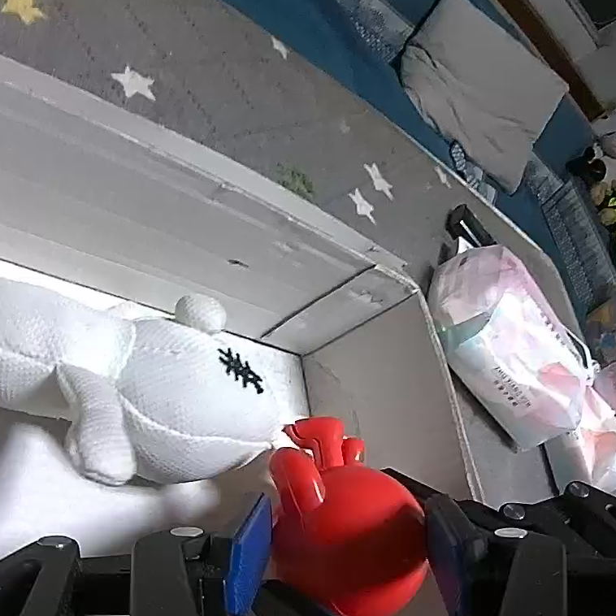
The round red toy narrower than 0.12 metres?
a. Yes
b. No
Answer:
a. Yes
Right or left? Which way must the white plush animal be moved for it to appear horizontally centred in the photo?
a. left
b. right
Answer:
b. right
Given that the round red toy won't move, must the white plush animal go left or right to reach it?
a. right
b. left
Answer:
a. right
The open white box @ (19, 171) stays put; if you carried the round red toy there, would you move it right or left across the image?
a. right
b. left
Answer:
b. left
